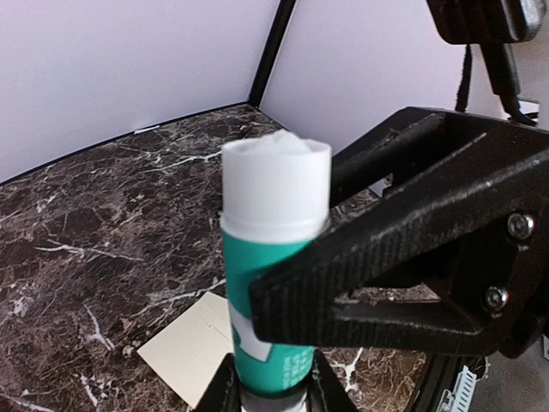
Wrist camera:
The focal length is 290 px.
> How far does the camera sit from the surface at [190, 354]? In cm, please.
Looks like 31.5 centimeters.
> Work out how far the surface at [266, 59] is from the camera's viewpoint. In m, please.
The surface at [266, 59] sits about 0.781 meters away.
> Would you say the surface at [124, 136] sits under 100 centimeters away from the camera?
Yes
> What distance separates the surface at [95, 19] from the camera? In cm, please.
Roughly 37.0 centimeters from the viewpoint.
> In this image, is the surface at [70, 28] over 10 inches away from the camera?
Yes
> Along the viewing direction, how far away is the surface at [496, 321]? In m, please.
Looks like 0.060 meters.
